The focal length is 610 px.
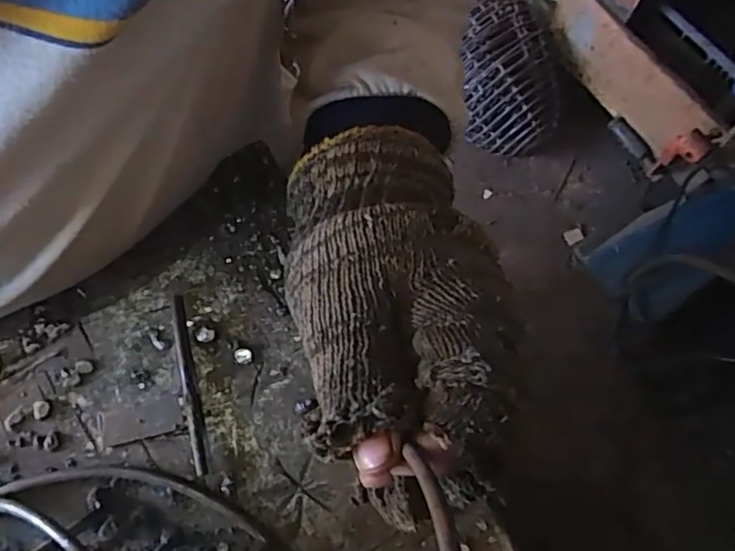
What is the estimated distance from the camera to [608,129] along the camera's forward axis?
1.233m

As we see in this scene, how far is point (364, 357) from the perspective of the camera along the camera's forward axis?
0.207m

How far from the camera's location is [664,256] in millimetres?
1024

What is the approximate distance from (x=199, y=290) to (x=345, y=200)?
0.339 feet

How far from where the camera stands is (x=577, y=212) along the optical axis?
4.215ft

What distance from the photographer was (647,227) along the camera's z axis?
106.2cm

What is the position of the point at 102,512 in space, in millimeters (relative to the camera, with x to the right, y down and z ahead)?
(-123, 110, 284)

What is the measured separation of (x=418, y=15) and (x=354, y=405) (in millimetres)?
178

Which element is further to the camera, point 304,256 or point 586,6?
point 586,6

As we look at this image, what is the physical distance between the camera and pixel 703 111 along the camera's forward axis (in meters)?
1.016

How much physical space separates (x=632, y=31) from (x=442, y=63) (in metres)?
0.951

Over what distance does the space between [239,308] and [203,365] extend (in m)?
0.033

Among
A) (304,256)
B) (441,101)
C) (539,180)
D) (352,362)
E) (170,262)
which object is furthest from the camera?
(539,180)

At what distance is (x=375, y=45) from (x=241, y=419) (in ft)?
0.606

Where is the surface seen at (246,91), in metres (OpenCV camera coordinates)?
(-0.062, -0.094, 0.313)

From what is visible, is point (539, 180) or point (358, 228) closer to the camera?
point (358, 228)

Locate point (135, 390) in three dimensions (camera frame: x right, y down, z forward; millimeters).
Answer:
(-113, 56, 297)

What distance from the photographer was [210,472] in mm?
288

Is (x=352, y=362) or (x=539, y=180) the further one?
(x=539, y=180)

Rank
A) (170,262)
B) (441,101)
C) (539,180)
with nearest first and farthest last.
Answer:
(441,101) → (170,262) → (539,180)

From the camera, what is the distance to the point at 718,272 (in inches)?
36.07

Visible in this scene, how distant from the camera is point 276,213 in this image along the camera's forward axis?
309 mm

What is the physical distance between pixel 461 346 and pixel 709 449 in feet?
4.324
